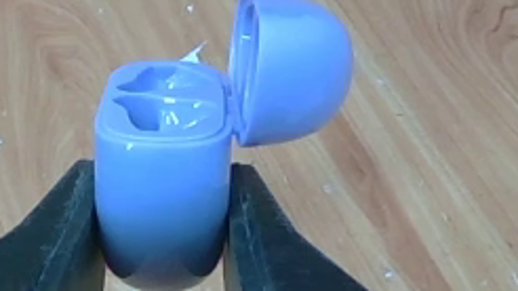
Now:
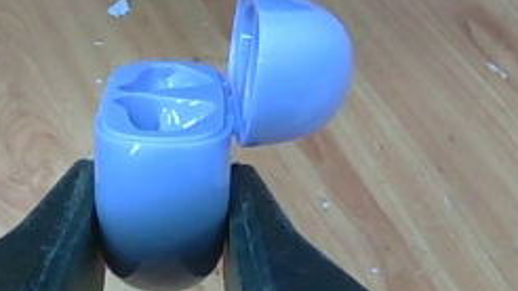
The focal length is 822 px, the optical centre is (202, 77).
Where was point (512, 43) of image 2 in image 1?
out of view
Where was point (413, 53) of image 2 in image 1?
[487, 122]
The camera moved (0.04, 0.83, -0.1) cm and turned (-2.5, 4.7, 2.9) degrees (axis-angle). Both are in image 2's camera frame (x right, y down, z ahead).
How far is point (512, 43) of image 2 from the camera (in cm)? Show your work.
Same point in image 1: out of view, so can't triangulate
Depth ≈ 34.7 cm
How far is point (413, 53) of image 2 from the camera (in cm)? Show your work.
Same point in image 1: (487, 122)
Lens distortion: small
With the camera's turn undone = (487, 122) rotated by (2.5, -4.7, -2.9) degrees = (414, 73)
Parallax in y = 73 − 53 = 20 px
Pixels from centre = 73 − 77 = -4 px
Depth = (focal length × move down − pixels from centre × move ahead) / parallax = (822 × 0.83 − (-4) × (-0.1)) / 20 = (682.26 − 0.4) / 20 = 681.86 / 20 = 34.1 cm
